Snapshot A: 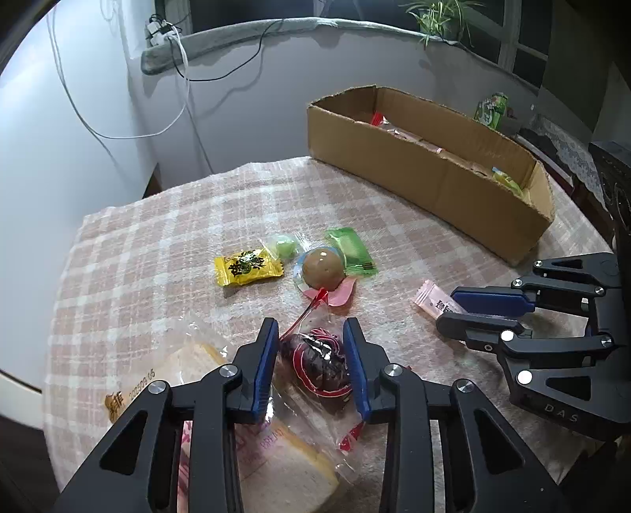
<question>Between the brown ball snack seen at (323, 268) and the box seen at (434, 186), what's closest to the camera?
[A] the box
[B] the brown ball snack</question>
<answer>B</answer>
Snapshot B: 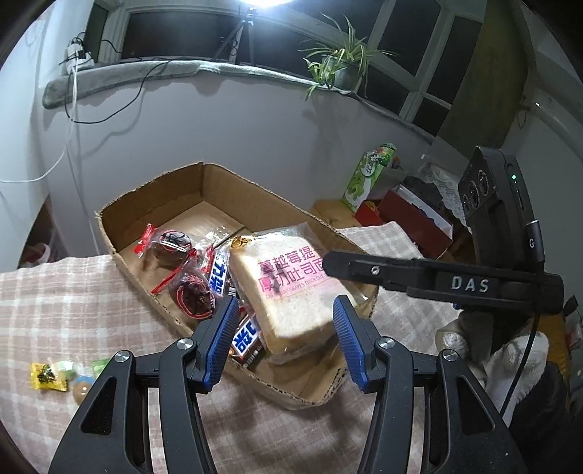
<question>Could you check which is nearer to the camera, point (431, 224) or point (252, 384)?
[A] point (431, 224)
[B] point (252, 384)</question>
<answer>B</answer>
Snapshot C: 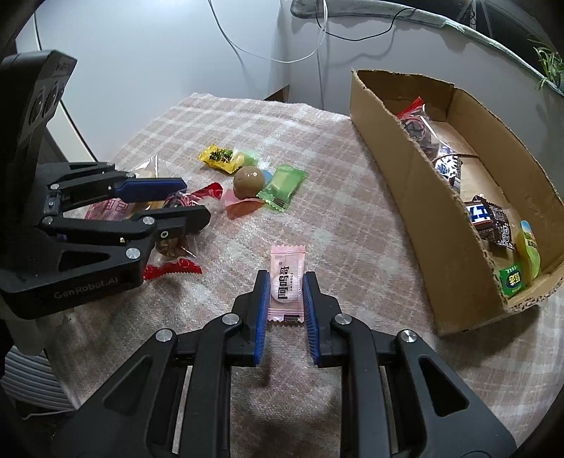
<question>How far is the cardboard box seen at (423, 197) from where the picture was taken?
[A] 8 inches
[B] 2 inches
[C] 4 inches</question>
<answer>C</answer>
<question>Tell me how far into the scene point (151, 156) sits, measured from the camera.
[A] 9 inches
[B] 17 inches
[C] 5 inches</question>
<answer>A</answer>
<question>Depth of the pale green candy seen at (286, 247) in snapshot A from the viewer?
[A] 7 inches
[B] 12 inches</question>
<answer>A</answer>
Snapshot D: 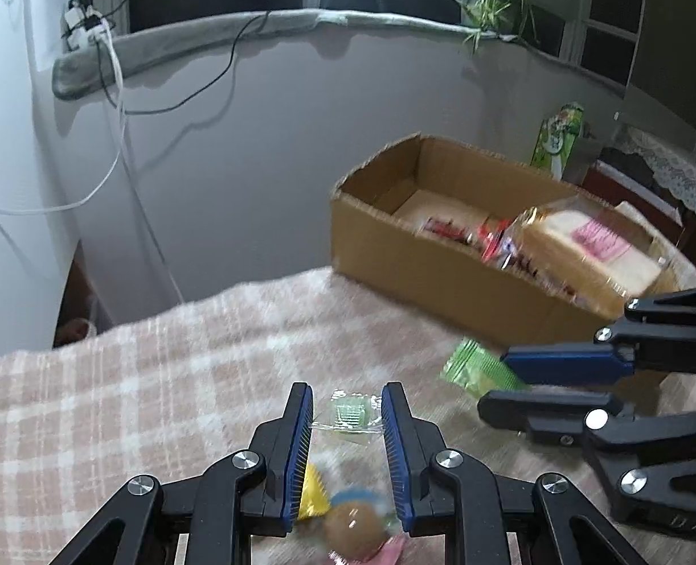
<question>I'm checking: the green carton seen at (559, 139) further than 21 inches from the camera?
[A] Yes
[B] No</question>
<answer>A</answer>
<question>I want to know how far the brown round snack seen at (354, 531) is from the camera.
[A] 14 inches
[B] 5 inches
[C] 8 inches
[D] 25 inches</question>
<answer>B</answer>
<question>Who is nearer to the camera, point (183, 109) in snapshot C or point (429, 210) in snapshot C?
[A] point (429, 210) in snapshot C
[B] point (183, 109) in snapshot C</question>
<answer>A</answer>
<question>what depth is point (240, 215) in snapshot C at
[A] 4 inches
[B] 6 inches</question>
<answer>B</answer>
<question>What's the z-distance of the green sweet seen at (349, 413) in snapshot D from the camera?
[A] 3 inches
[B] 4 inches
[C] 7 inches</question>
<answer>B</answer>
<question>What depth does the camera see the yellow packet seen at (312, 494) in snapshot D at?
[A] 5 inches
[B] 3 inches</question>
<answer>A</answer>
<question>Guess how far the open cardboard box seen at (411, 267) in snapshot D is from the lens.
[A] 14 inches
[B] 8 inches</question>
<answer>B</answer>
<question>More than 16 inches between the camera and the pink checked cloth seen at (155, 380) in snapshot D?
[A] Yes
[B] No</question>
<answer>B</answer>
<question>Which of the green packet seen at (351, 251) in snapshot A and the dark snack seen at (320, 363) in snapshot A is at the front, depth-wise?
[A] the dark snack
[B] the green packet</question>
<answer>A</answer>
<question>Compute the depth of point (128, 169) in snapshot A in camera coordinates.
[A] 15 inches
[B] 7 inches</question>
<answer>A</answer>
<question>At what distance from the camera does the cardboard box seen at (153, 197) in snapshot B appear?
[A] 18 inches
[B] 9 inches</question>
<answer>B</answer>
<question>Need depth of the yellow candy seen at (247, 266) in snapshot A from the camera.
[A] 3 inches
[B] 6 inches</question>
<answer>B</answer>
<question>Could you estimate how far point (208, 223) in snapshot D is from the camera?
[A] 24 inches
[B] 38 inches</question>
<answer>A</answer>
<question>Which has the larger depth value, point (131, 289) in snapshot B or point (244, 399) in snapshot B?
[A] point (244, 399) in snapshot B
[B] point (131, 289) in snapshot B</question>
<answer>B</answer>
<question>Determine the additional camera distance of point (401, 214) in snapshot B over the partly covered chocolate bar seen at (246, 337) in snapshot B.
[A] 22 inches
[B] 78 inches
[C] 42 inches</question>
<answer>A</answer>
